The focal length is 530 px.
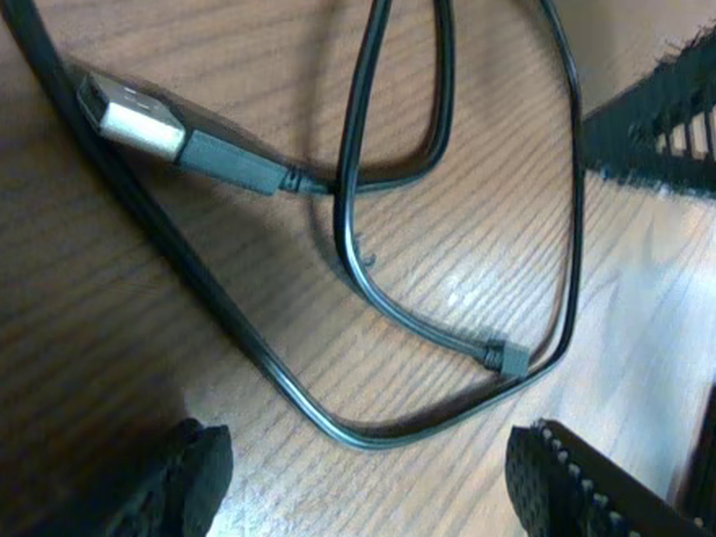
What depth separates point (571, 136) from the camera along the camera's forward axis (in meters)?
0.232

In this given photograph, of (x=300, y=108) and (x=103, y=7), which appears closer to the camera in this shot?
(x=103, y=7)

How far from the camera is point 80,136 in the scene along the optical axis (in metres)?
0.083

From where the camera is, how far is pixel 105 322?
3.45 inches

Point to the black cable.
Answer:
(574,214)

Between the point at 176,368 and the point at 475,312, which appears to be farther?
the point at 475,312

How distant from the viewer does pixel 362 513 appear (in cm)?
13.1

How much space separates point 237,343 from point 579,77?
20.9cm

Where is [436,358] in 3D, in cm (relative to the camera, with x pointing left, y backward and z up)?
(-2.3, -15.5, -2.6)

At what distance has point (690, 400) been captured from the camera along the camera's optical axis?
0.391 metres

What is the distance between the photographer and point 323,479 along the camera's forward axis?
0.122 meters

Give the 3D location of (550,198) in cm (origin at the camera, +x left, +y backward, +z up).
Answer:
(-7.8, -21.3, 2.9)

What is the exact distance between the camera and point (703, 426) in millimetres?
421

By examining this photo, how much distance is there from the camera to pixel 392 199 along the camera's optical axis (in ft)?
0.464

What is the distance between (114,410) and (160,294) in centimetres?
2.1

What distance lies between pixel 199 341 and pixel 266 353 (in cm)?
1.4

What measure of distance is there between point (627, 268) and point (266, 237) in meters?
0.239

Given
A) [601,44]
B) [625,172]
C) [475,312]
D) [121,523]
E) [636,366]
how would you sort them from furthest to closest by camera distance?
[636,366], [601,44], [475,312], [625,172], [121,523]
